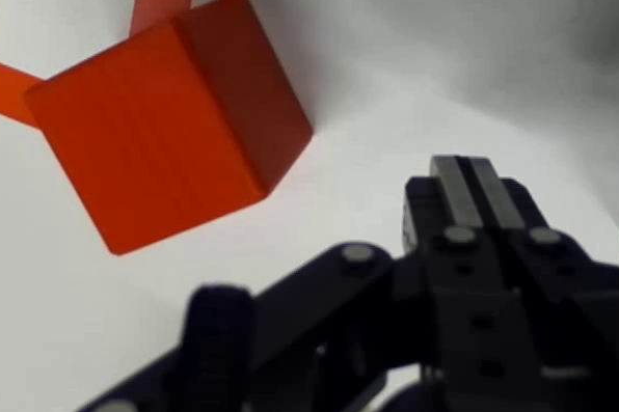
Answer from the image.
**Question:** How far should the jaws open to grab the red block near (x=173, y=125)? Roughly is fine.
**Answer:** Around 0.07 m.

